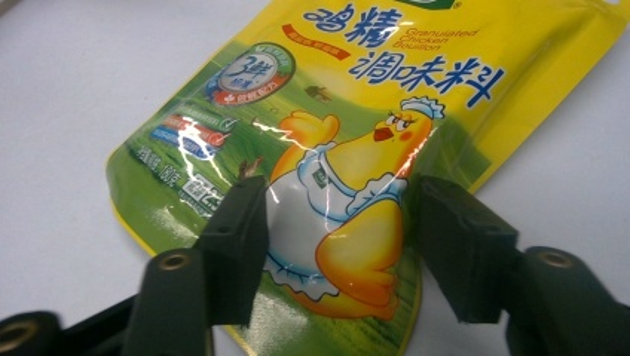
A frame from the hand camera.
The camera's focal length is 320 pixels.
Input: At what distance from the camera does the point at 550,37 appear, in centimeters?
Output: Approx. 10.1 cm.
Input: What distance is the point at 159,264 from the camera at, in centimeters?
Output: Approx. 6.1 cm.
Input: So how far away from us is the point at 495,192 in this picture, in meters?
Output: Approx. 0.112 m.
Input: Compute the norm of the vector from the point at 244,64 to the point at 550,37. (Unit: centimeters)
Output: Approx. 10.8 cm.
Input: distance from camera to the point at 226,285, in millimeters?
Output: Approx. 65 mm.
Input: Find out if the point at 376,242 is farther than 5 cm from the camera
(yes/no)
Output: Yes.
